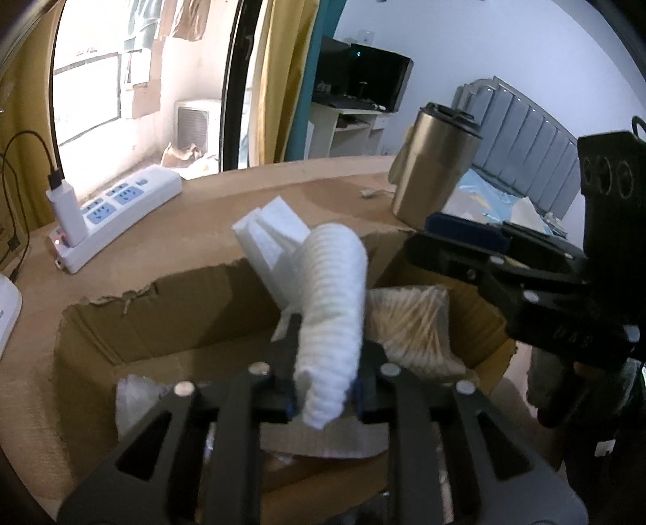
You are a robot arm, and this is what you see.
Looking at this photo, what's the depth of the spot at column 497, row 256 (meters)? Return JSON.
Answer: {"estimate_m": 0.094}
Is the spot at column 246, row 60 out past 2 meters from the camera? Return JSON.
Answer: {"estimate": false}
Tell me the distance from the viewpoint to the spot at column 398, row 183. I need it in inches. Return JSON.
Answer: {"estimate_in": 12.4}
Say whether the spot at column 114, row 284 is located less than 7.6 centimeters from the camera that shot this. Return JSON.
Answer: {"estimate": false}
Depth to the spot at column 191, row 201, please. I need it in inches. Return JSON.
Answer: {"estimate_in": 10.9}
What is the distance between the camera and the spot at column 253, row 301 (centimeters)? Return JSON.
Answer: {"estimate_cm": 15.1}
